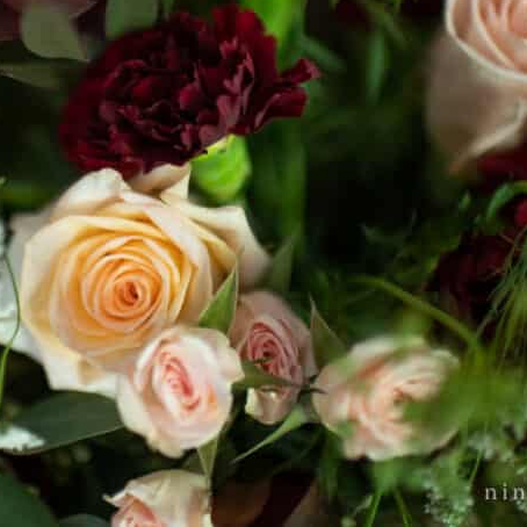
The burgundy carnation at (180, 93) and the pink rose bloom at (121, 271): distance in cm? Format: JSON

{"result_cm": 4.7}

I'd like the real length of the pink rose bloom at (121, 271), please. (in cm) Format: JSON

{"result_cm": 6.8}

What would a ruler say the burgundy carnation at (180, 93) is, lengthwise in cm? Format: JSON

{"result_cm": 6.5}

